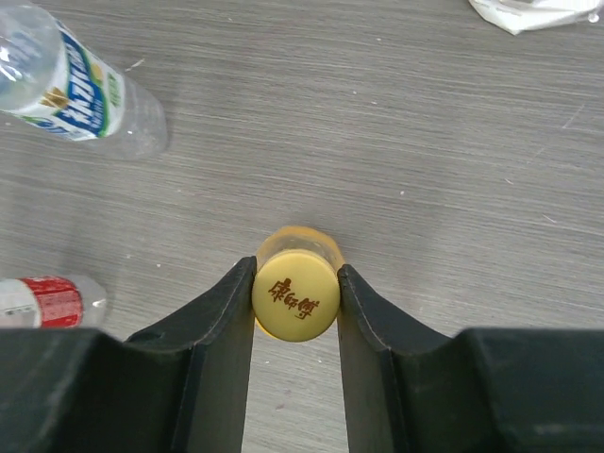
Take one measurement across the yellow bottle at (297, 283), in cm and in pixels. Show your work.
True size ≈ 2.7 cm
Endpoints: (256, 279), (339, 289)
Size in the image = sqrt((339 - 256)^2 + (289 - 279)^2) = 84 px
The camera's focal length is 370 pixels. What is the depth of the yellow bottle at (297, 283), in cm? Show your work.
Depth = focal length * true size / size in the image = 370 * 2.7 / 84 = 11.9 cm
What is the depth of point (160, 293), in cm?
36.9
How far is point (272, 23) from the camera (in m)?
0.374
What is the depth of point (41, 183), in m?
0.396
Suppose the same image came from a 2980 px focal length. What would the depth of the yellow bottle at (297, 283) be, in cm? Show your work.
Depth = focal length * true size / size in the image = 2980 * 2.7 / 84 = 95.8 cm
